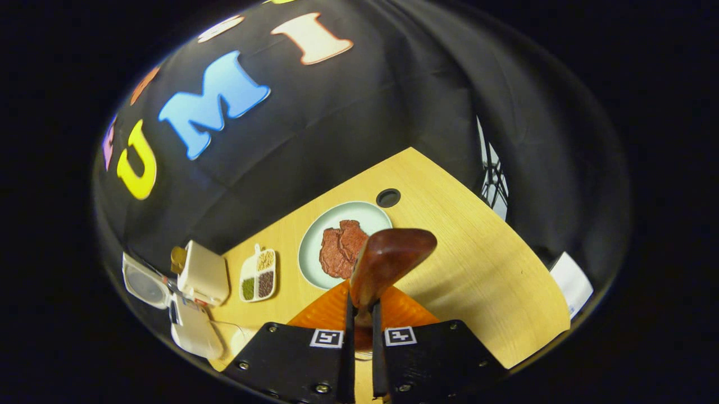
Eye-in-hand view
[request] How much is the distance from the spot at pixel 252,87 to the spot at pixel 322,169 in millimeters? A rough figure will do. Tell me briefly.
[reply] My estimate is 365 mm.
[request] How far into the scene is the spot at pixel 322,169, counting from the camera in millimeters? A rough figure will do. Tell me briefly.
[reply] Somewhere near 534 mm.
[request] Please estimate how far the spot at pixel 428,102 lies from the spot at pixel 430,132. Measure in millimeters. A rough figure will do. Tell me briefly.
[reply] About 107 mm.
[request] Between the spot at pixel 428,102 and the spot at pixel 271,294, which is at greater depth? Tell me briefly.
[reply] The spot at pixel 428,102, I'd say.
[request] What's farther from the viewpoint: the spot at pixel 513,199 or the spot at pixel 252,87? Tell me briefly.
[reply] The spot at pixel 513,199, I'd say.
[request] Estimate, in the real 3D scene, the distance from the spot at pixel 513,199 to the spot at pixel 271,294. Measure in millimeters. A rough figure will do. Tell me briefly.
[reply] roughly 771 mm
[request] Please tell me the depth of the spot at pixel 277,163 as seen from the camera. Measure in millimeters. A rough figure will do. Tell me briefly.
[reply] I'd estimate 479 mm.
[request] Tell me how far into the scene the spot at pixel 430,132 sits, measured from the camera. Measure in millimeters. A rough figure will do. Tell me briefly.
[reply] Looks like 487 mm.
